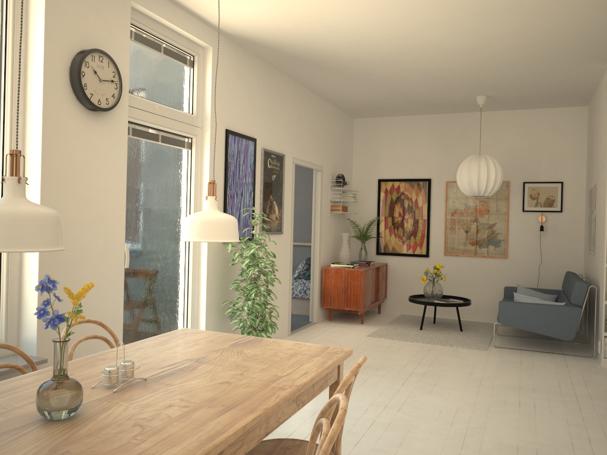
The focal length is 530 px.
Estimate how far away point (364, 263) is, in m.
7.43
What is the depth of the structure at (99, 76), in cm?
319.4
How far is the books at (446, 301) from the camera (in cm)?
645.6
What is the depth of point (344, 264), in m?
6.87
